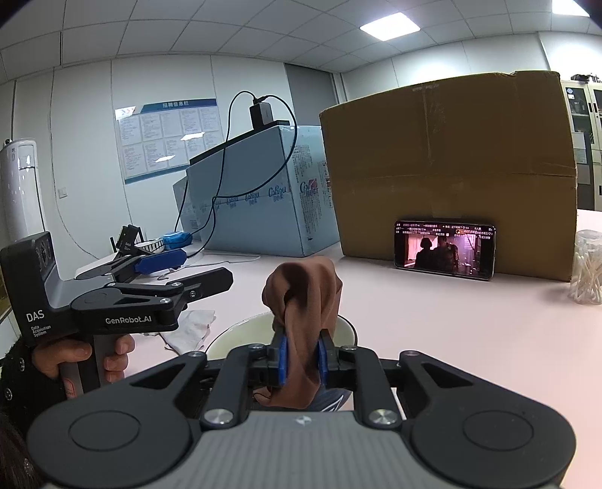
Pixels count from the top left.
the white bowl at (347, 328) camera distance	0.20 m.
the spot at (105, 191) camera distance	2.19 m.
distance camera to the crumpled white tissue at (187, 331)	0.35 m.
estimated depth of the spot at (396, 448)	0.05 m.
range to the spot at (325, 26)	2.46 m.
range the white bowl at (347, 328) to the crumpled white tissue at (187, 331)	0.25 m.
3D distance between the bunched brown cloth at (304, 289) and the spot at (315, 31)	3.82 m.
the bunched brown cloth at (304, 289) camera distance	0.13 m.
